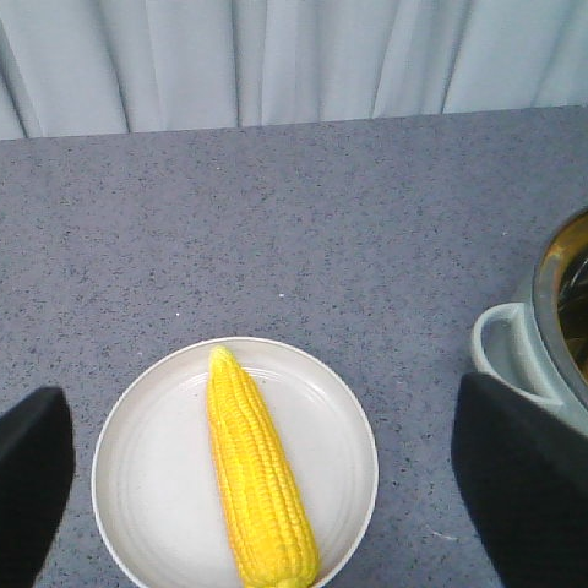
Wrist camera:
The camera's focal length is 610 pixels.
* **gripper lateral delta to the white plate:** left by 7 cm
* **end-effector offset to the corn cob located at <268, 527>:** right by 1 cm, down by 20 cm and forward by 18 cm
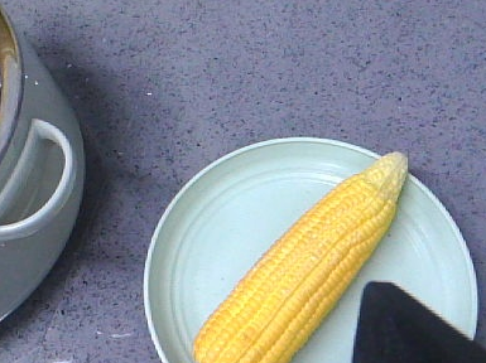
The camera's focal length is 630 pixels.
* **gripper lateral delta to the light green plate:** right by 4 cm
